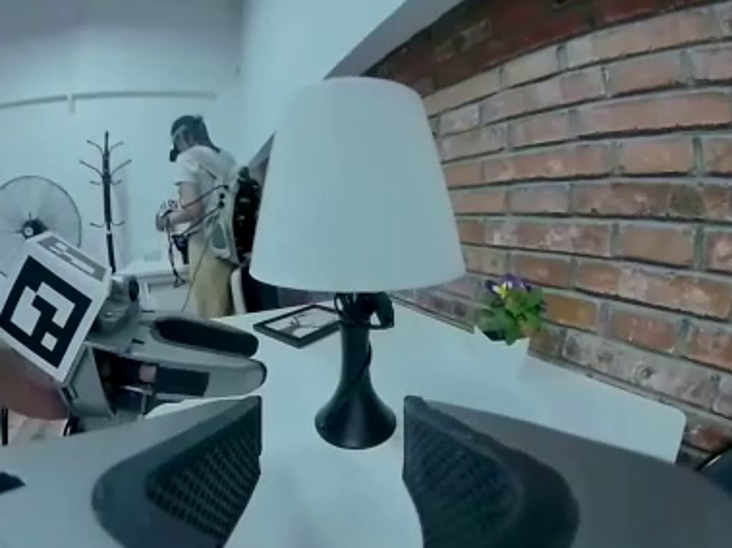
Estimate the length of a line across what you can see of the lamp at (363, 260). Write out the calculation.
True size ≈ 15.5 cm
Endpoints: (271, 282), (457, 238)
Size in pixels = sqrt((457 - 271)^2 + (282 - 238)^2) = 191 px
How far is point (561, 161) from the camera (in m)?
0.388
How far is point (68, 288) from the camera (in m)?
0.137
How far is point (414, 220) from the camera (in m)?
0.215
